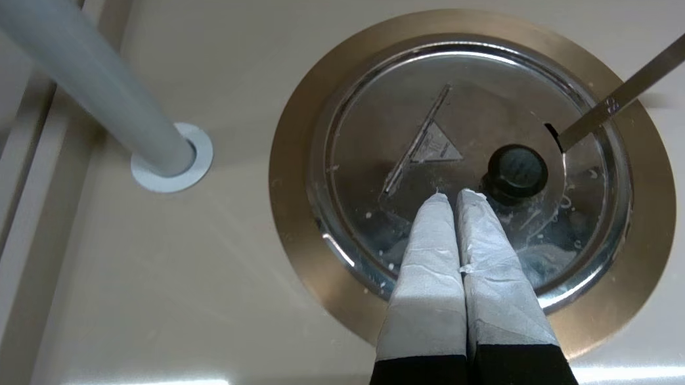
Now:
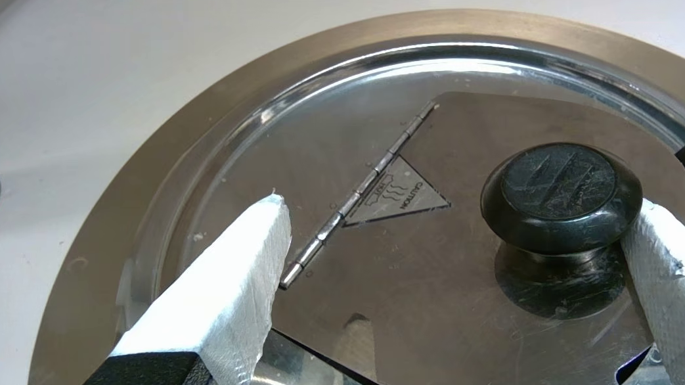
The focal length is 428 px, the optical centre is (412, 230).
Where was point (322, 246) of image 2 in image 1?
[402, 172]
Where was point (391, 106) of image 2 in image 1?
[425, 86]
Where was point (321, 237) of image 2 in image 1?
[400, 167]
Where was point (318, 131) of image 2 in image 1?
[385, 102]
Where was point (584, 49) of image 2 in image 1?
[535, 47]
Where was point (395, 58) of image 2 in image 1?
[423, 51]
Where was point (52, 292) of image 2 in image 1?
[271, 198]
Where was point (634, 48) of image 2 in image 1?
[564, 46]
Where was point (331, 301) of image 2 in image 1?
[411, 198]
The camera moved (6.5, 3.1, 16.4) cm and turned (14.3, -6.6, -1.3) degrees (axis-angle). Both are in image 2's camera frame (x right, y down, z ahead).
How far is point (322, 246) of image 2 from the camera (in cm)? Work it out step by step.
Match in image 1: (402, 172)
Lens distortion: small
Without the rotation = (402, 172) rotated by (-14.3, 6.6, 1.3) degrees = (452, 280)
Shift in x = 452 - 322 = 130 px
Pixels from centre = 452 - 412 = 40 px
Depth = (focal length × move right - pixels from centre × move ahead) / shift = (428 × 6.5 - 40 × 16.4) / 130 = (2782 - 656) / 130 = 2126 / 130 = 16.4 cm
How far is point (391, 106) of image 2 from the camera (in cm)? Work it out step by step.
Match in image 1: (425, 86)
Lens distortion: small
Without the rotation = (425, 86) rotated by (-14.3, 6.6, 1.3) degrees = (475, 198)
Shift in y = 198 - 106 = 92 px
Pixels from centre = 198 - 230 = -32 px
Depth = (focal length × move down - pixels from centre × move ahead) / shift = (428 × 3.1 - (-32) × 16.4) / 92 = (1326.8 - (-524.8)) / 92 = 1851.6 / 92 = 20.1 cm
